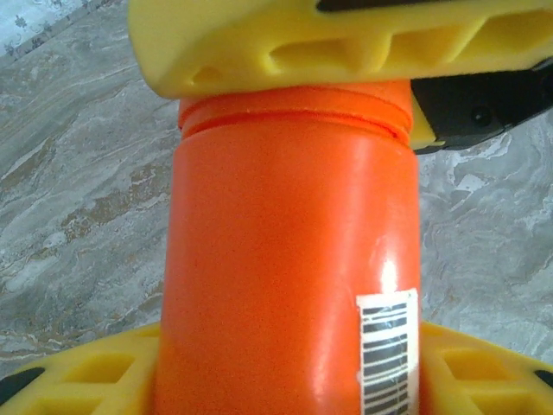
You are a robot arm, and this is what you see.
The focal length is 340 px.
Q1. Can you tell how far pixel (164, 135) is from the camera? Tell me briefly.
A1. Somewhere near 0.347 m.

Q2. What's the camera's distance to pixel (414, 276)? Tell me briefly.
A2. The depth is 0.062 m.

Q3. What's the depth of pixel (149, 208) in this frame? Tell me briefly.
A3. About 0.306 m from the camera.

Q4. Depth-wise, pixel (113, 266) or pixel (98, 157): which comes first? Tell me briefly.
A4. Pixel (113, 266) is nearer.

